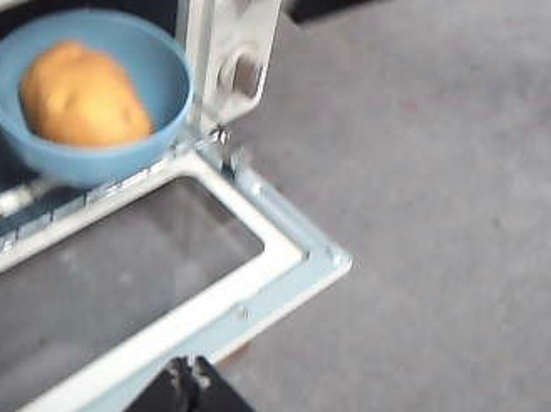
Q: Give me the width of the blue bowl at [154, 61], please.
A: That'd be about 11.8 centimeters.
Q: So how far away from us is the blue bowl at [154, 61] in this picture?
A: About 47.3 centimeters.
